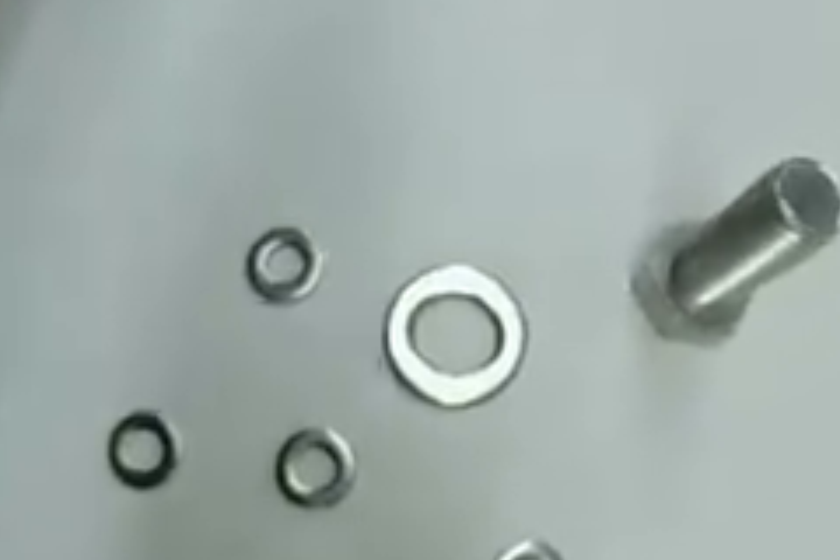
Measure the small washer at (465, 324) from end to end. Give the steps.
Actual size ≈ 3.5 cm
Edge pixels: (406, 385), (502, 288)
Apparent size = √((502 − 406)² + (385 − 288)²) = 136 px
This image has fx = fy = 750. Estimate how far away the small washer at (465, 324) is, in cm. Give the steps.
Distance = focal length × actual size / apparent size = 750 × 3.5 / 136 = 19.3 cm
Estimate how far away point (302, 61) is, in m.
0.200
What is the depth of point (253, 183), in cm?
19.3
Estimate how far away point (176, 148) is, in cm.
19.4
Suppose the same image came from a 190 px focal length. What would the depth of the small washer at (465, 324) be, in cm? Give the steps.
Distance = focal length × actual size / apparent size = 190 × 3.5 / 136 = 4.9 cm
